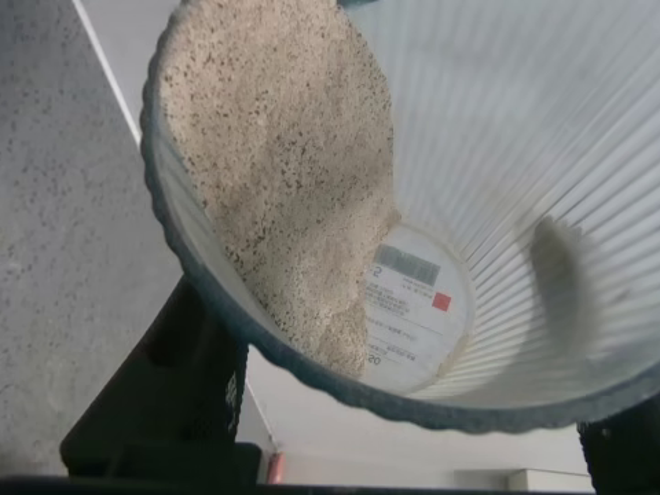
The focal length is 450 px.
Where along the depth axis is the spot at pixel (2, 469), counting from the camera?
0.270 m
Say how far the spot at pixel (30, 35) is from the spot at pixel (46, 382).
0.209 m
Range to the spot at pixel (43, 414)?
0.300 m
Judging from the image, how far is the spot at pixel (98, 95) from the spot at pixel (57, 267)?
0.119 m
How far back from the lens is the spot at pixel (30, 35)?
0.252 m
